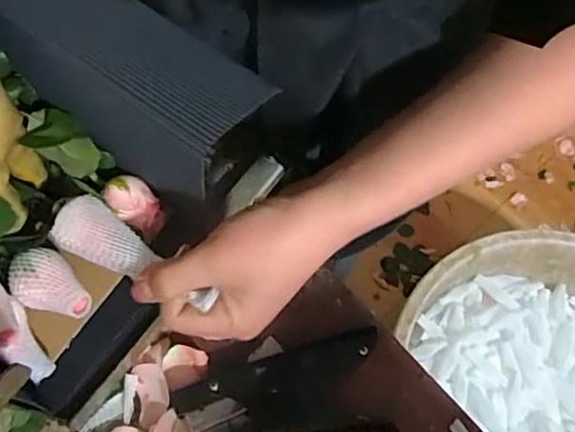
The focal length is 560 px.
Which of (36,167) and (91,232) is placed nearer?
(91,232)

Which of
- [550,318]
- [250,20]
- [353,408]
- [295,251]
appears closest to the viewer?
[295,251]

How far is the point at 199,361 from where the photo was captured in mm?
412

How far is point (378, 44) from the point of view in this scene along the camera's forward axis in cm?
36.6

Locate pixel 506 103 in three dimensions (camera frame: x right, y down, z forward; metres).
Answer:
(0.120, -0.062, 0.312)

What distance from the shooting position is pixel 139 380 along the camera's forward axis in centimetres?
40.1

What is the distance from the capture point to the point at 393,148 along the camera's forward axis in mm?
316

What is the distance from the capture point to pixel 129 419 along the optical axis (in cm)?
39.6

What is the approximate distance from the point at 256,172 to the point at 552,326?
818 mm

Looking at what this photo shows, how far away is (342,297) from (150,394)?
0.16 m

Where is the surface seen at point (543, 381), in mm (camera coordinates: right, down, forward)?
(451, 291, 1017)

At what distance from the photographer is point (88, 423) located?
1.290 ft

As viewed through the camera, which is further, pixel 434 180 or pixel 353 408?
pixel 353 408

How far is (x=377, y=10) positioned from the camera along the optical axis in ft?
1.15

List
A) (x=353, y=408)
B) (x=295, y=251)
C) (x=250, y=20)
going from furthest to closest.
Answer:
(x=353, y=408) → (x=250, y=20) → (x=295, y=251)

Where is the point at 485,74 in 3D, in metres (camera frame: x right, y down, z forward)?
(0.111, -0.080, 0.316)

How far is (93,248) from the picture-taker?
1.080ft

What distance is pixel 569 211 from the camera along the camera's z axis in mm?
1512

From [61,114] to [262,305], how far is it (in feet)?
0.60

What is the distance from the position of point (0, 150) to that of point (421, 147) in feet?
0.80

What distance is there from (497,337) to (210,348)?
0.77 meters

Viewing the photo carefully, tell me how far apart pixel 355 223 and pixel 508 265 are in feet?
2.76

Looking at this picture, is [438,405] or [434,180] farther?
[438,405]
